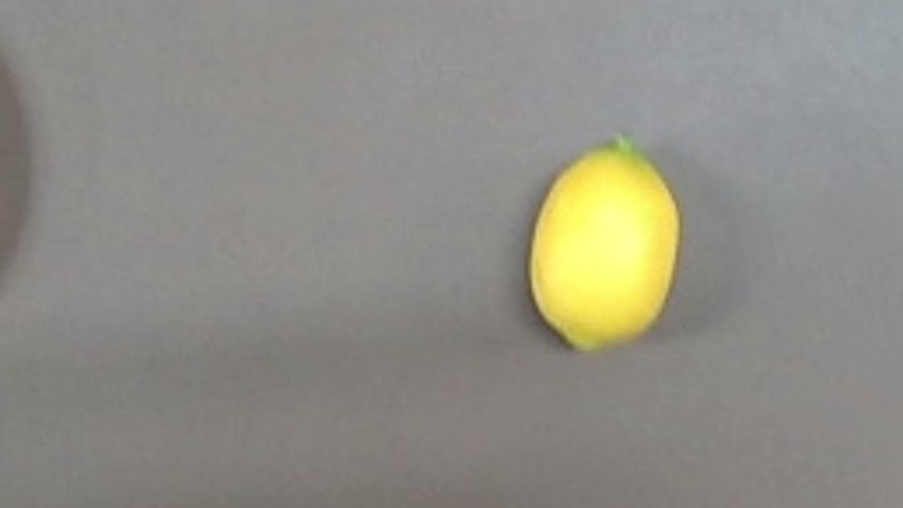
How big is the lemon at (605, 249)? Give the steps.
Real size: about 8.4 cm
Opposite edges: (605, 145), (605, 345)
Size in pixels = 345 - 145 = 200 px
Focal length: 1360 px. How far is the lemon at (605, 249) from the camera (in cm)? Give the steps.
Depth = focal length * real size / size in pixels = 1360 * 8.4 / 200 = 57.1 cm
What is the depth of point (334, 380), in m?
0.635
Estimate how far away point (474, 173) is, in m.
0.621
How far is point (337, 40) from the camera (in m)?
0.618
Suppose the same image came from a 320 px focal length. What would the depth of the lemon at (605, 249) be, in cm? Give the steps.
Depth = focal length * real size / size in pixels = 320 * 8.4 / 200 = 13.4 cm
